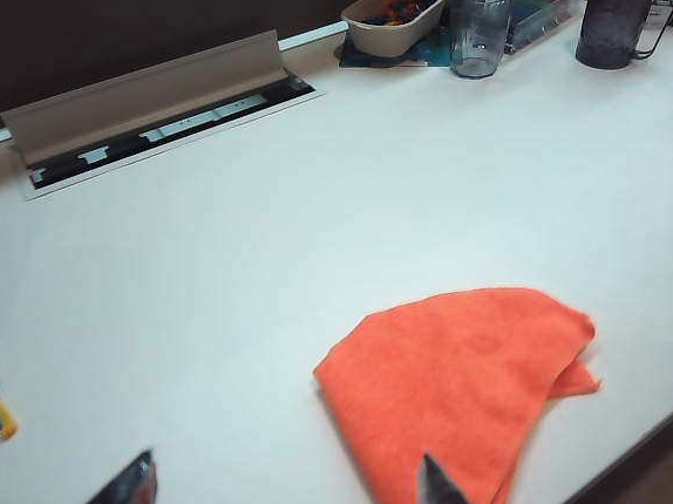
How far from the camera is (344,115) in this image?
673 millimetres

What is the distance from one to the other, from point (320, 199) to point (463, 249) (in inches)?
6.21

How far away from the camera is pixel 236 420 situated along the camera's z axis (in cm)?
38.2

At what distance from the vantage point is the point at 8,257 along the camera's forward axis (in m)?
0.522

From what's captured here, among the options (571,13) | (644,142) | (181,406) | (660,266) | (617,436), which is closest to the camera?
(617,436)

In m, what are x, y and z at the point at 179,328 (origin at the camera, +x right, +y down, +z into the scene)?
(-0.131, 0.064, 0.444)

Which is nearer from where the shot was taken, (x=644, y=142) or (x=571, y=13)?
(x=644, y=142)

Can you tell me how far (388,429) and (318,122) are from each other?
42.6 cm

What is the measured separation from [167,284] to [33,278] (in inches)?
5.11

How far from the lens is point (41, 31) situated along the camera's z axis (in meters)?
0.617

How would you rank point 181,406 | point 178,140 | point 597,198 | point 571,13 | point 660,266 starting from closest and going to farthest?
point 181,406 < point 660,266 < point 597,198 < point 178,140 < point 571,13

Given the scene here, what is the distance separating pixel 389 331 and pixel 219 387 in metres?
0.136

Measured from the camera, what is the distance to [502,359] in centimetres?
38.8

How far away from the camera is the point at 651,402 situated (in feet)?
1.223

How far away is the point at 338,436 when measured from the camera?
0.368 meters

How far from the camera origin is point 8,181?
0.614 meters

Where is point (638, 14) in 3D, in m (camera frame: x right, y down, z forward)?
(0.375, -0.295, 0.668)

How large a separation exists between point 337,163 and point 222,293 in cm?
21.4

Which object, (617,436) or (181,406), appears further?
(181,406)

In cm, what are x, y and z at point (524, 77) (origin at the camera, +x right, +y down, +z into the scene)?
(24.9, -23.0, 71.2)

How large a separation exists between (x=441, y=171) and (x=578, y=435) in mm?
308

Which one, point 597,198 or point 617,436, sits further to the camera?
point 597,198

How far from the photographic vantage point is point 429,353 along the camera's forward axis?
38.9 cm
